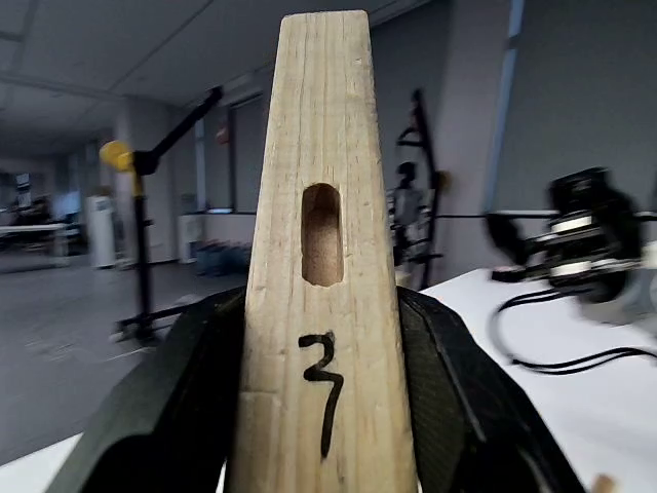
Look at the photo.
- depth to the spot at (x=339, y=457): 2.5in
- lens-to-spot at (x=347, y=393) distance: 2.7in
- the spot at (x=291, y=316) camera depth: 3.0in
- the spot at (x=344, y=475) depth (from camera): 2.5in
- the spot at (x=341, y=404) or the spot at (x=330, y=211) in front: The spot at (x=341, y=404)
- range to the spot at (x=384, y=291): 3.1in
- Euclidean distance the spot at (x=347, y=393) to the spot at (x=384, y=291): 1.0in
